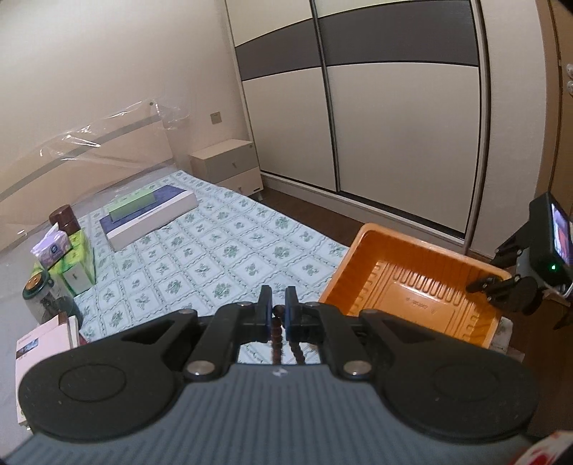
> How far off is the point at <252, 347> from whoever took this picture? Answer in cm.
The estimated depth of the point at <252, 347> from the camera is 43.6cm.
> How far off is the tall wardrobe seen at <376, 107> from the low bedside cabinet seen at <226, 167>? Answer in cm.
A string stretched from the low bedside cabinet seen at <226, 167> to the tall wardrobe seen at <376, 107> would measure 108.9cm.
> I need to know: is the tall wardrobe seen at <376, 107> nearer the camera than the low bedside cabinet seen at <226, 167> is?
Yes.
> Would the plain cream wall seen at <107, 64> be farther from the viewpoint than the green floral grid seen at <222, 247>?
Yes.
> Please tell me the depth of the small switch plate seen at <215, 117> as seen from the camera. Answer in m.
From where the picture was taken, the small switch plate seen at <215, 117> is about 1.987m away.
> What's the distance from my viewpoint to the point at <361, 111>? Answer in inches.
The point at <361, 111> is at a depth of 51.4in.
